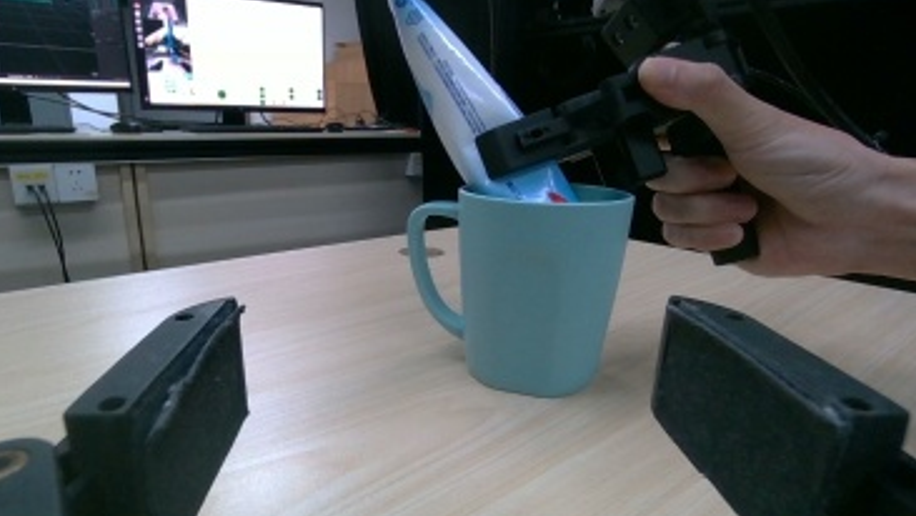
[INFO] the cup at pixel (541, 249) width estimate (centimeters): 11
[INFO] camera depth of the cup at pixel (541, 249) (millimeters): 250
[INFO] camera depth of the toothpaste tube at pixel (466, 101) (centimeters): 29
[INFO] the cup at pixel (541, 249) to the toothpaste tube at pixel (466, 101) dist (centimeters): 10
